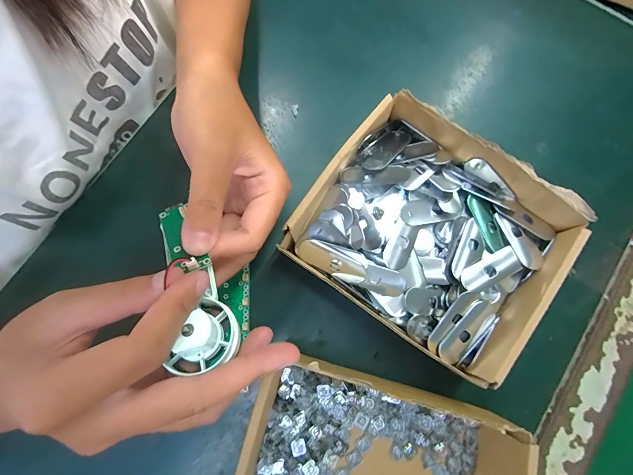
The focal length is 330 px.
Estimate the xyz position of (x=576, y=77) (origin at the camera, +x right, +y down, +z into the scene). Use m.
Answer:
(0.246, -0.152, 0.311)

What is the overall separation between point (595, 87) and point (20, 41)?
442 millimetres

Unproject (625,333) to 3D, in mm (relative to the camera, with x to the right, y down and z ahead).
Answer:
(241, 75, 256)

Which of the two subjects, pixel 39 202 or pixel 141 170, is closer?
pixel 39 202

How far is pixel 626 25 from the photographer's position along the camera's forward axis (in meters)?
0.317

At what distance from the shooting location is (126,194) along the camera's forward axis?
0.300 m

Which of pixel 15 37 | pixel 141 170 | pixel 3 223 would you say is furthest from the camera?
pixel 141 170

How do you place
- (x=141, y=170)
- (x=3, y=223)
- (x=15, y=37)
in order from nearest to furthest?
(x=15, y=37) → (x=3, y=223) → (x=141, y=170)

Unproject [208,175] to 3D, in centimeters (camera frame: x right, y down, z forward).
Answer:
(-5.7, -3.3, 17.3)

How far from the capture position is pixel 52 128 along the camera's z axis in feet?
0.703

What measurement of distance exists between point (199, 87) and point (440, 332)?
0.218 m

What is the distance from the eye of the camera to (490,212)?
246mm

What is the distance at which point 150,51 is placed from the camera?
0.259 m

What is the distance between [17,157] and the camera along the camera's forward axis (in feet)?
0.677

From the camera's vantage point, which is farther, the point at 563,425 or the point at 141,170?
the point at 141,170

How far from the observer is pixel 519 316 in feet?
0.728

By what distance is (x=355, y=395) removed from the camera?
0.239 m

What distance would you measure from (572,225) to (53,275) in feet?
1.290

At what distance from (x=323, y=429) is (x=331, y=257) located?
124 mm

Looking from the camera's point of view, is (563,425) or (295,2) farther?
(295,2)

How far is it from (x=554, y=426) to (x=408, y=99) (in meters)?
0.264

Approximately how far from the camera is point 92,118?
9.67 inches

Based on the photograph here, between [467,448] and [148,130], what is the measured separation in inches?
14.56
